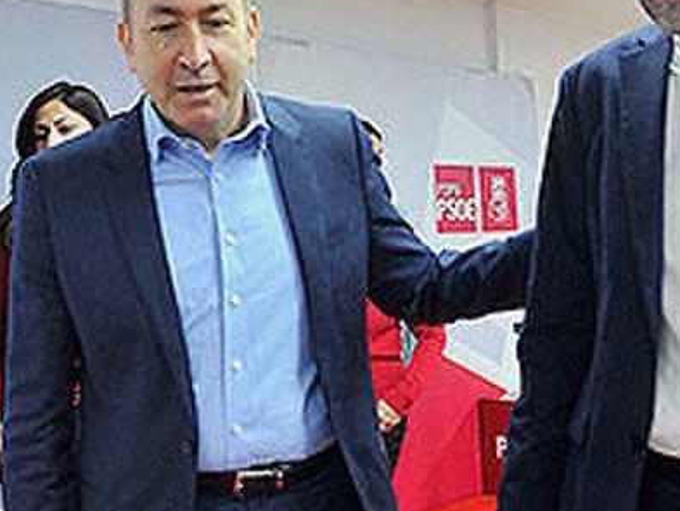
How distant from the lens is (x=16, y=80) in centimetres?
398

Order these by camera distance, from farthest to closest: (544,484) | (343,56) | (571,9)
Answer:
1. (571,9)
2. (343,56)
3. (544,484)

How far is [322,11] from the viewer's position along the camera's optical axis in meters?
5.70

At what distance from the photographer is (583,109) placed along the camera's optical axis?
5.08 feet

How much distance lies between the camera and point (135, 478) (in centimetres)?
158

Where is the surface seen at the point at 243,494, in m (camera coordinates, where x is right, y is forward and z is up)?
(-0.13, 1.60, -0.32)

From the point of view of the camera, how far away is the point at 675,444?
1425 millimetres

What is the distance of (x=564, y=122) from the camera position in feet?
5.16

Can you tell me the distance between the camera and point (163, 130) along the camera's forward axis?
166cm

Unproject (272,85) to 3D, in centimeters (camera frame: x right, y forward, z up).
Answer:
(-30, 515, 74)

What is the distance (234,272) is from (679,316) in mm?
578

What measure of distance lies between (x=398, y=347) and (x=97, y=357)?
1.96 m

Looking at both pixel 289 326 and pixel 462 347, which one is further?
pixel 462 347

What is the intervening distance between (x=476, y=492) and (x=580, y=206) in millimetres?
4930

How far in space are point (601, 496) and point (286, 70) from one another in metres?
3.96

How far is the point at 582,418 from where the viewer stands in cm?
151

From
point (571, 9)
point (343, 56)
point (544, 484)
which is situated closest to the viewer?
point (544, 484)

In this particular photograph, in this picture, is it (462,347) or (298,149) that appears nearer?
(298,149)

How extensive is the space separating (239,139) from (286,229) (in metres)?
0.14

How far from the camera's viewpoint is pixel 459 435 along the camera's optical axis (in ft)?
20.2

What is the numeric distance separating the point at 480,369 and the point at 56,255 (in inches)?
193

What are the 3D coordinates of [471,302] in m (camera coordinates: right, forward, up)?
(0.19, 1.80, -0.07)
